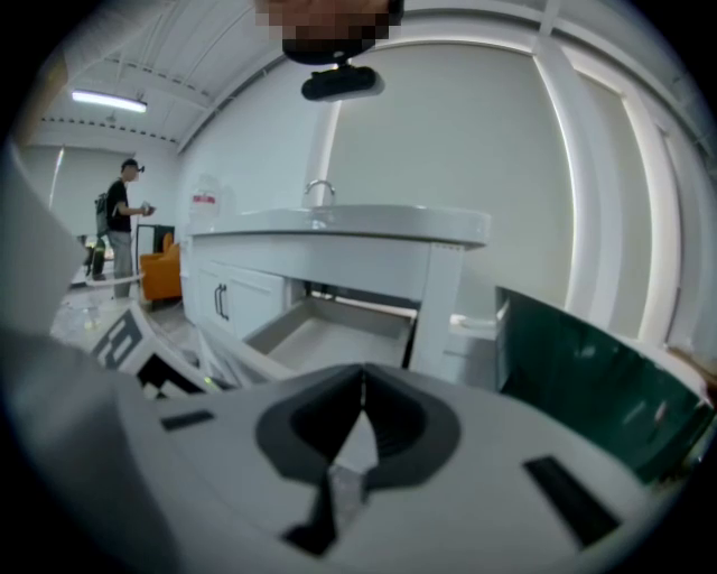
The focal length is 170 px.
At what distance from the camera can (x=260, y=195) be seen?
0.989m

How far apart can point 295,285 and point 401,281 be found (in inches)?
9.64

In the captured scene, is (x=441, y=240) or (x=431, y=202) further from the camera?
(x=431, y=202)

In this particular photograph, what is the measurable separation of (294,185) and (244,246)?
2.230 ft

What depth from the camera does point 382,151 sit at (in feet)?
2.633

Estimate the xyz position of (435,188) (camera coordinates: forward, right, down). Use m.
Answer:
(0.739, 0.361, -0.470)

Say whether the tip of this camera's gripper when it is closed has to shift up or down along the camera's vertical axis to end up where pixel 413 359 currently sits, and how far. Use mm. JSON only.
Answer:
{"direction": "down", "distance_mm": 75}

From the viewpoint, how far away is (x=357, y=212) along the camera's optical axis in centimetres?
26.1

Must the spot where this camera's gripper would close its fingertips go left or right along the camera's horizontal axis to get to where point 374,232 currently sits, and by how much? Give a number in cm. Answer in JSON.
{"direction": "right", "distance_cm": 2.6}

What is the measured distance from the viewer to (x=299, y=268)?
13.10 inches

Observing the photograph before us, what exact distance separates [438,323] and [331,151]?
117.4 cm

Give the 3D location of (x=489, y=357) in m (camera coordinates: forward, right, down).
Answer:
(0.649, 0.594, 0.348)

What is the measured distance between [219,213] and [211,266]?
45.55 inches

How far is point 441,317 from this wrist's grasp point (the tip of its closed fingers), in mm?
186

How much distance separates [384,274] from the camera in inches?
10.60

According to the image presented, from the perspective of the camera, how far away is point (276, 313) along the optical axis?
0.374 m

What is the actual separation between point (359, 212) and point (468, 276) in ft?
2.353

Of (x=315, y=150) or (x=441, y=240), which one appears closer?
(x=441, y=240)

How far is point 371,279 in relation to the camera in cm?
27.9

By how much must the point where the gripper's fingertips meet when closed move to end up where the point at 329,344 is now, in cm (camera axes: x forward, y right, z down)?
(22.8, -6.1, 7.4)

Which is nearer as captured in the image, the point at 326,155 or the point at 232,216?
the point at 232,216

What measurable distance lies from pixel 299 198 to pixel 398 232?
84.3 centimetres

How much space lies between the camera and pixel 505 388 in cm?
33.9

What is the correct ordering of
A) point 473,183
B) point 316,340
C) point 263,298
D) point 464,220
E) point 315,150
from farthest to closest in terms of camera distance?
point 315,150
point 473,183
point 263,298
point 316,340
point 464,220

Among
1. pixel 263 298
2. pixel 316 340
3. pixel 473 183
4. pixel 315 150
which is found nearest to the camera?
pixel 316 340

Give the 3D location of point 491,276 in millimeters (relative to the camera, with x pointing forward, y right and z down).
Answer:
(701, 621, -33)

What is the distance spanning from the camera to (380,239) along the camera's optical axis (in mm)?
265
